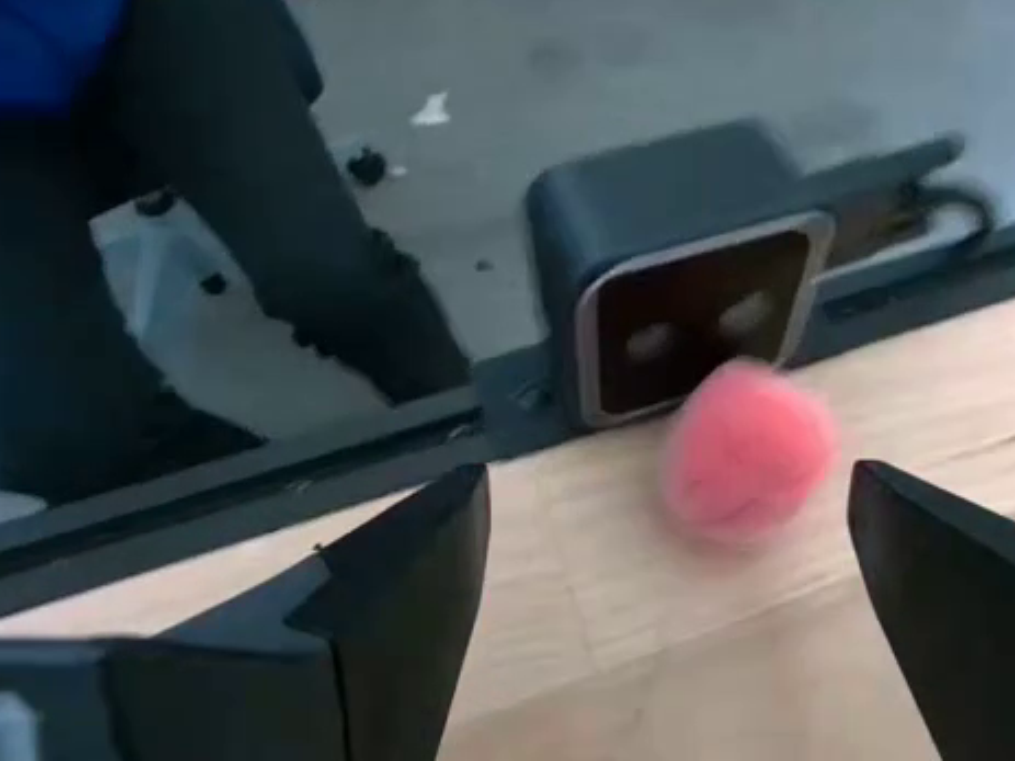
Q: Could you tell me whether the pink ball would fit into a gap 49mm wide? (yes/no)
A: Yes.
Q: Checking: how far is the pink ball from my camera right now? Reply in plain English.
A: 121mm, roughly.
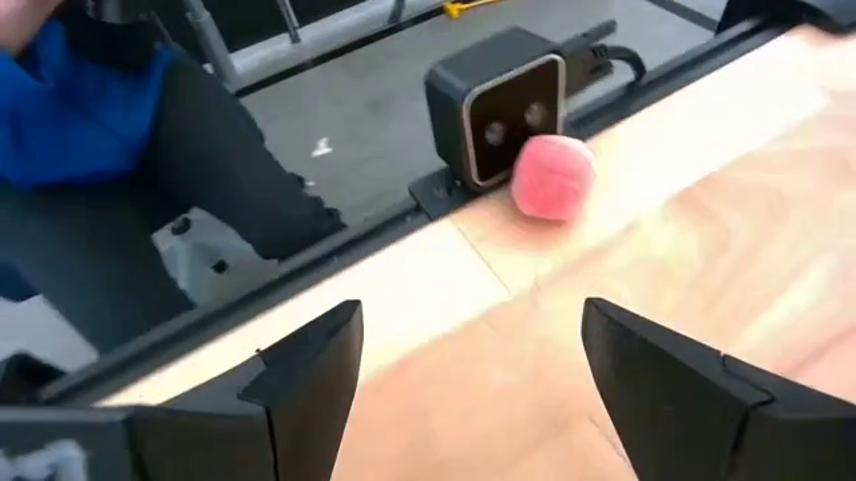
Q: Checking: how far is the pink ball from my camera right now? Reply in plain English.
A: 154mm, roughly.
